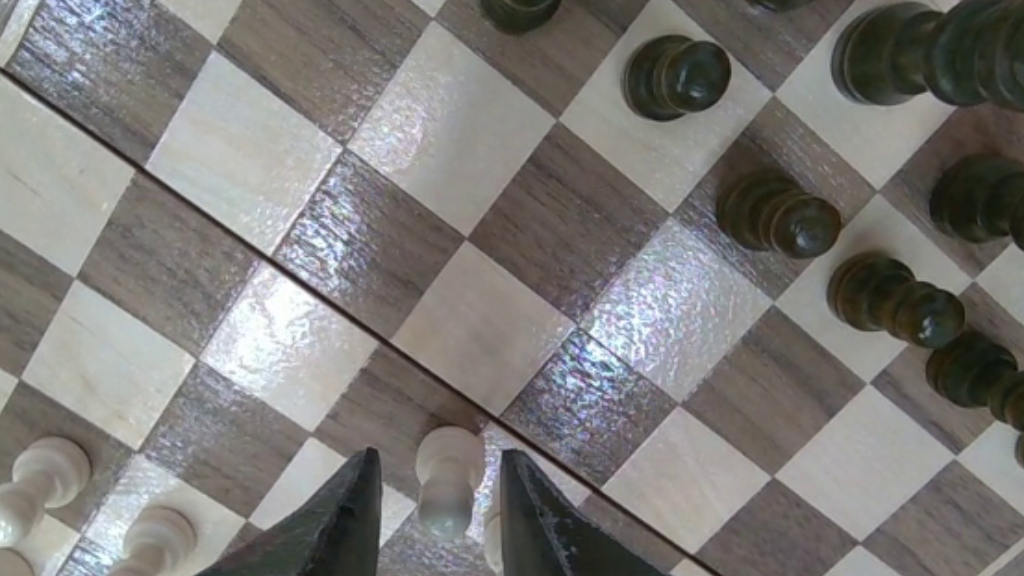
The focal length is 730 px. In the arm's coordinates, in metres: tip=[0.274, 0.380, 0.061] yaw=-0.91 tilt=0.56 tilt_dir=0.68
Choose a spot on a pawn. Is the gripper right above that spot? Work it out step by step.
Pawn: at (876, 295)
Going straight down, the gripper lands at: (441, 460)
Error right in the picture ≈ 0.086 m
Error up in the picture ≈ 0.036 m
Picture right, in the arm's axes = (cos(yaw), sin(yaw)) = (cos(-0.91), sin(-0.91)) = (0.614, -0.790)
Picture up, in the arm's axes = (-sin(yaw), cos(yaw)) = (0.790, 0.614)
Move = error right × picture right + error up × picture up = 0.086 × (0.614, -0.790) + 0.036 × (0.790, 0.614) = (0.081, -0.046) m
Target = tip + move = (0.274, 0.380) + (0.081, -0.046) = (0.355, 0.334) m
Length of the move = √(0.081² + (-0.046)²) = 0.093 m
Lined up (within 0.02 m)? 0.093 ≥ 0.02, so no
